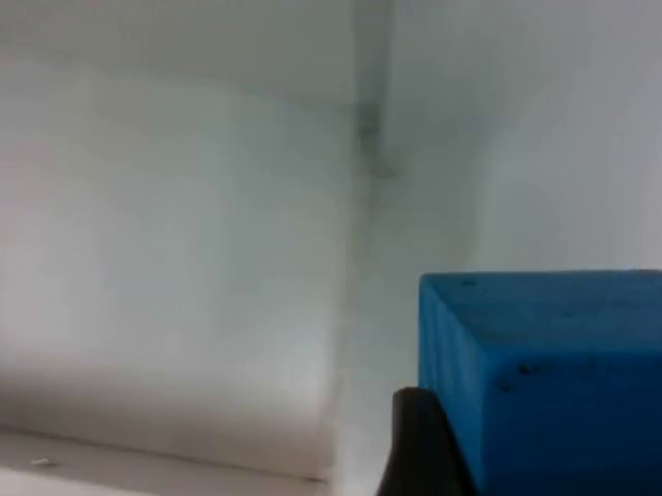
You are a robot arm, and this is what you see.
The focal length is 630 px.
**Which is the more faraway one, the blue block located at column 548, row 383 or the surface at column 503, row 268?
[a] the blue block located at column 548, row 383 [b] the surface at column 503, row 268**
[b]

**i need the depth for the surface at column 364, row 98
[a] 322 mm [b] 708 mm**
[a]

**is the surface at column 47, row 152 behind the surface at column 652, row 348 depth-wise
[a] Yes [b] No**
[a]

**How far off is the surface at column 447, row 110 from whoever took this picture?
[a] 225 mm [b] 658 mm [c] 321 mm [d] 460 mm**
[c]

